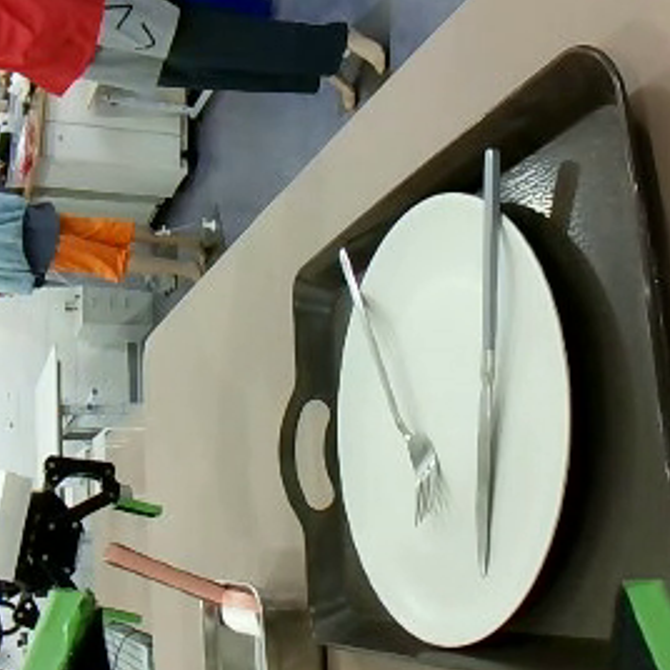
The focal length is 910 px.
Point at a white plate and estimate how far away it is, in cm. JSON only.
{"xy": [421, 283], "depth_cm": 55.1}
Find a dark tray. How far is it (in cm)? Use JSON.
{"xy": [578, 166], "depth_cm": 43.8}
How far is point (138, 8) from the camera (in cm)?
217.7
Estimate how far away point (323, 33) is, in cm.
244.4
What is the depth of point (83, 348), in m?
4.11
